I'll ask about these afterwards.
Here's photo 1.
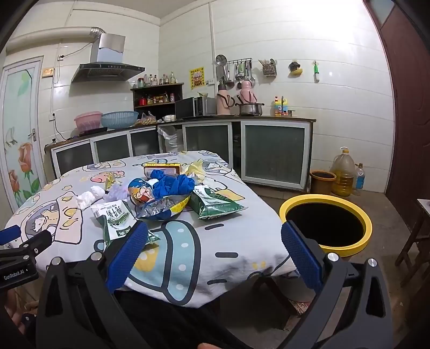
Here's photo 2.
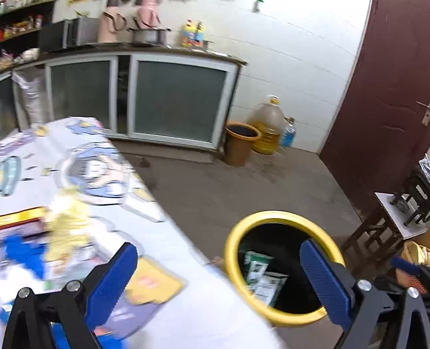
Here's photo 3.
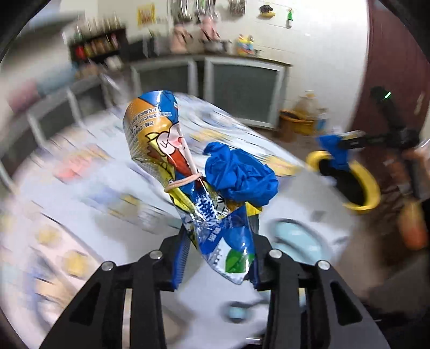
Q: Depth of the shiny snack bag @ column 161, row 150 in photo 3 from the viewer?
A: 0.4 ft
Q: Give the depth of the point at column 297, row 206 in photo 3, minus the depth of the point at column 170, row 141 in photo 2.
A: -3.5 ft
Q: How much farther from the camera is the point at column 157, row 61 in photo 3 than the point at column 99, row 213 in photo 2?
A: 2.6 ft
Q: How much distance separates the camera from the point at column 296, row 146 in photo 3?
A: 4.7 ft
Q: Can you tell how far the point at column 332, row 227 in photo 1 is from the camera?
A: 1.4 ft
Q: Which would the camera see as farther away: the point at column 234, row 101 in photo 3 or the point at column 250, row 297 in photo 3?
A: the point at column 234, row 101 in photo 3
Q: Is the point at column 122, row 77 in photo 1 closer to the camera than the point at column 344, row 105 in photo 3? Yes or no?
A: no
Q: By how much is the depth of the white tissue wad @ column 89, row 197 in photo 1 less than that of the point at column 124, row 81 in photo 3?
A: 3.0 ft
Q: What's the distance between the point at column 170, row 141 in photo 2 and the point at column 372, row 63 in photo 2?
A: 6.1 ft
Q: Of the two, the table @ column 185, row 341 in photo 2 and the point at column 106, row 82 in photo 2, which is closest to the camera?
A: the table @ column 185, row 341 in photo 2
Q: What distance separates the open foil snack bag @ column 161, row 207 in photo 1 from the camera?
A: 0.8 ft
